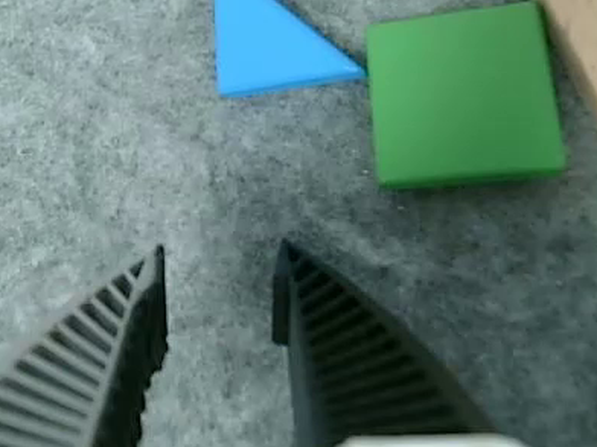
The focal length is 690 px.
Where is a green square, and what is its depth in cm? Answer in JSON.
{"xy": [463, 108], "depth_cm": 12.6}
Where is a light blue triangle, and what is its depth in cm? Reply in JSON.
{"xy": [267, 50], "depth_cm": 14.3}
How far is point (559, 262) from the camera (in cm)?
12.1
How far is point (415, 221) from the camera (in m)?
0.130
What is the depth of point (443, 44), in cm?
13.0
